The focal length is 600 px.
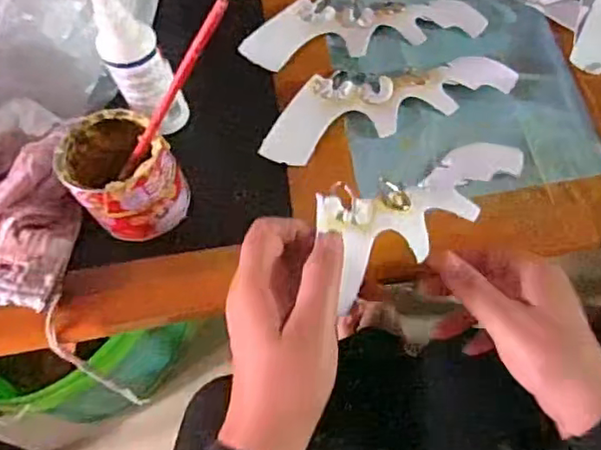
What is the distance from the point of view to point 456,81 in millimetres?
482

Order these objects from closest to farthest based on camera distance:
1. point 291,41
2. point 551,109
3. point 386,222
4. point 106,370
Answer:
point 386,222 → point 551,109 → point 291,41 → point 106,370

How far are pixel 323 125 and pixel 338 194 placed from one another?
9.8 centimetres

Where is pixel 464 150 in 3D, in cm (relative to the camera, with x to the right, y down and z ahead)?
(13.0, -5.9, 45.3)

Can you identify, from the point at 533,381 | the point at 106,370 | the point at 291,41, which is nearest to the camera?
the point at 533,381

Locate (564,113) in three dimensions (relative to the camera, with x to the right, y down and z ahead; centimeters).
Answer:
(22.0, -9.3, 46.2)

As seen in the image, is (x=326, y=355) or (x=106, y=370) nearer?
(x=326, y=355)

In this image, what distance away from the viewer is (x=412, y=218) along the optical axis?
0.405 metres

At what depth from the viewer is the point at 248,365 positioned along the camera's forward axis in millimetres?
338

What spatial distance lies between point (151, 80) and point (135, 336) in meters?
0.637

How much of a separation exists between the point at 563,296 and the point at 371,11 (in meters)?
0.321

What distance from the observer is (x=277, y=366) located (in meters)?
0.328

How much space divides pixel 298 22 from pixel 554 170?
0.259 meters

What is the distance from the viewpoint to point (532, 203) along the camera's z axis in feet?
1.410

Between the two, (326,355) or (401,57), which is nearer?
(326,355)

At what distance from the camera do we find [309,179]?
46.3 cm

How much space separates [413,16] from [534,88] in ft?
0.429

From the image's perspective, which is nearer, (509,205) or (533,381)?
(533,381)

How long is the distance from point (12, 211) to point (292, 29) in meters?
0.256

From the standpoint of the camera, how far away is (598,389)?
1.022 feet

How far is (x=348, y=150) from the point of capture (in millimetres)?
471

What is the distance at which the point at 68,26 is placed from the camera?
0.480 meters

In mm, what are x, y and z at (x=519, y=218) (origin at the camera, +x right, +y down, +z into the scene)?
(165, -4, 426)
